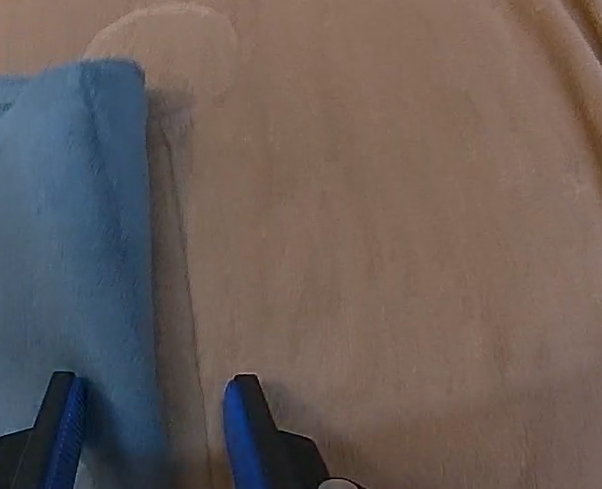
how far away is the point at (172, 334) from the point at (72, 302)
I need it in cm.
2.4 cm
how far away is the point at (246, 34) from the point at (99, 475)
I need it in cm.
13.0 cm
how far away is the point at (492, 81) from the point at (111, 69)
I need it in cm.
10.9 cm
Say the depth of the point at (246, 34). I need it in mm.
163 mm
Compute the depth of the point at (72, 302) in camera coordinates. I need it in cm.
11.7 cm
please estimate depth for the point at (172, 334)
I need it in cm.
12.5 cm
